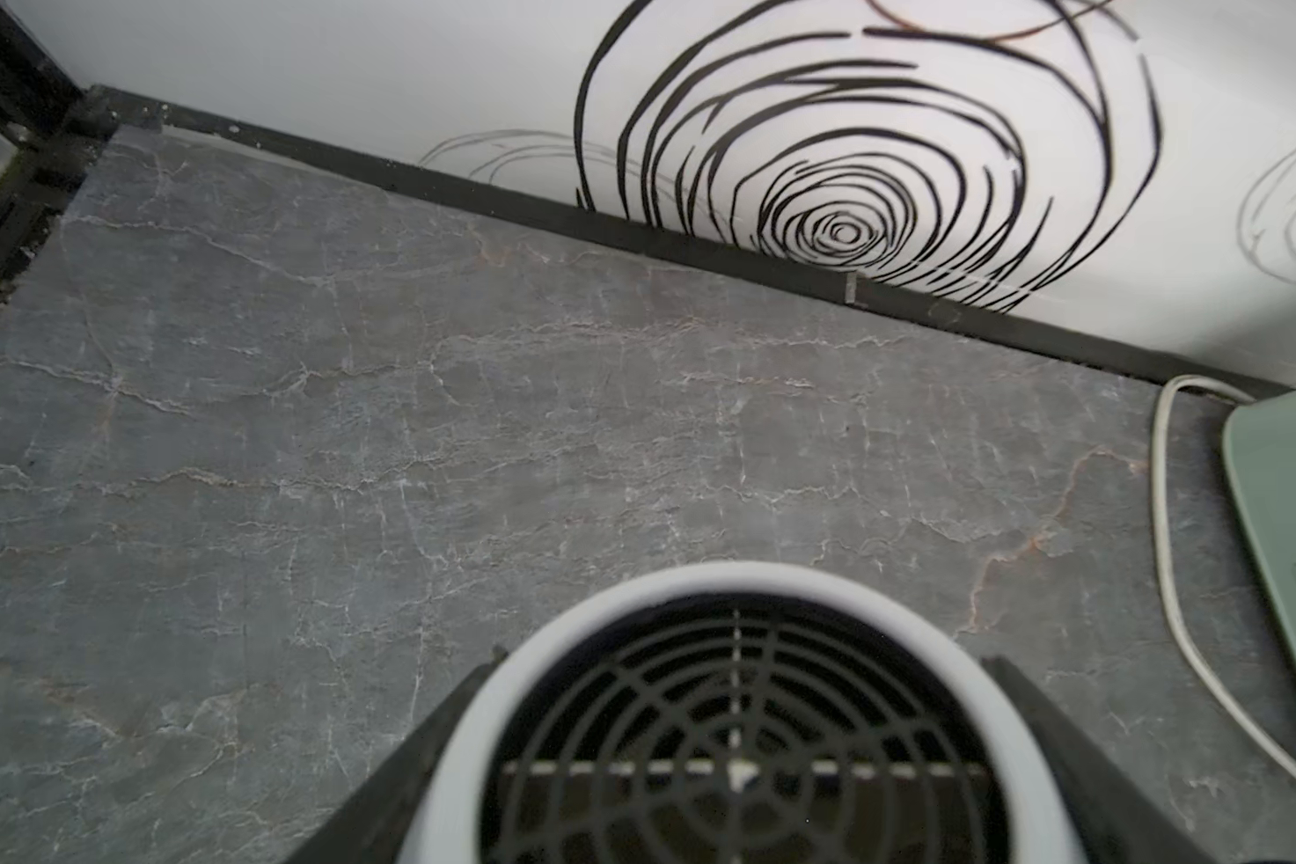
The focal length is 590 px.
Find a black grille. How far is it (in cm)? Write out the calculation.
Pixel: (738, 735)
Edge pixels: (504, 735), (977, 735)
Span in the image = 977 − 504 = 473 px
True span ≈ 5.5 cm
Depth = focal length × true span / span in the image = 590 × 5.5 / 473 = 6.9 cm
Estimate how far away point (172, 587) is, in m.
0.23
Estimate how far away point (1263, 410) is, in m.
0.38
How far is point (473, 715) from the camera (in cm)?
6.8
